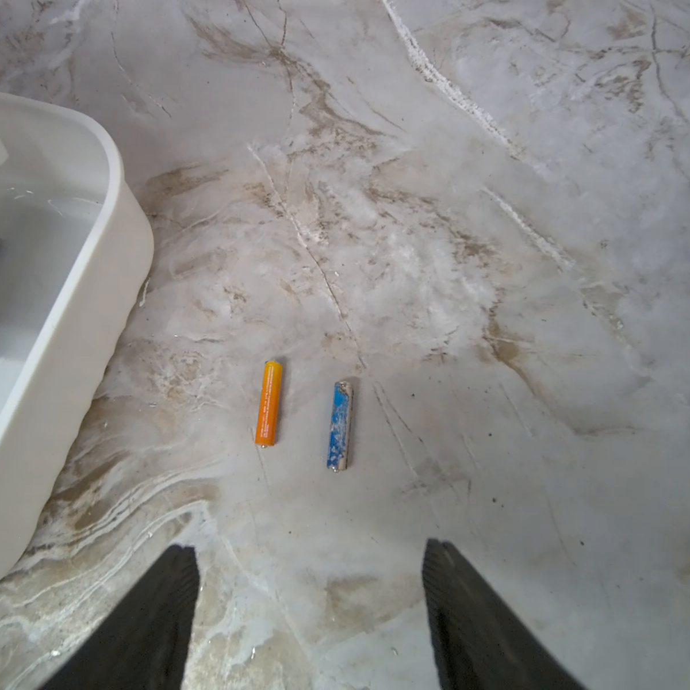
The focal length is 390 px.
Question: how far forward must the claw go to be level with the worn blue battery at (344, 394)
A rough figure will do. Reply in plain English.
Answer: Looks like 4 inches.

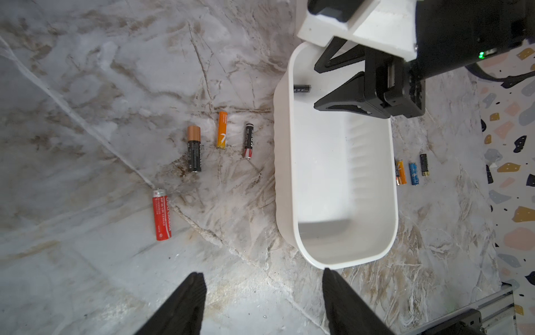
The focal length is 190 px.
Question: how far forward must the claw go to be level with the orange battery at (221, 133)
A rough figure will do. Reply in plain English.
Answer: Looks like 6 inches.

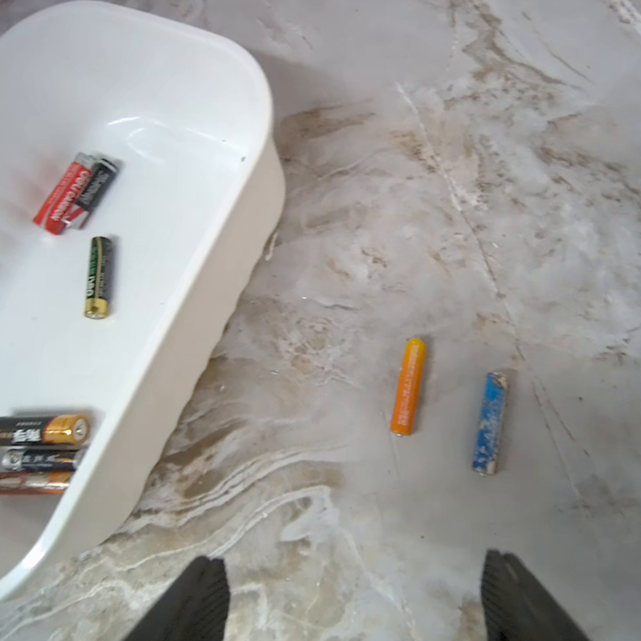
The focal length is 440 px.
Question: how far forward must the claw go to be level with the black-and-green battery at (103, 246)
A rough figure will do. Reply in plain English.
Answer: Looks like 7 inches.

